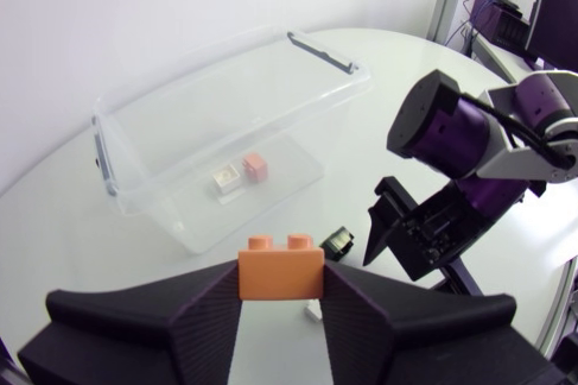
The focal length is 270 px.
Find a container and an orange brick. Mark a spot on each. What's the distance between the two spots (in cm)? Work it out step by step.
Container: pixel (175, 150), depth ≈ 36.4 cm
Orange brick: pixel (281, 264), depth ≈ 9.7 cm
Offset in the image plane ≈ 17.7 cm
Depth offset = 36.4 - 9.7 = 26.7 cm
Straight-line distance = √(offset in the image plane² + depth offset²) = √(17.7² + 26.7²) = 32.0 cm
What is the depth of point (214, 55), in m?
0.312
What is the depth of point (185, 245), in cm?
29.9
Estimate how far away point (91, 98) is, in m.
0.466
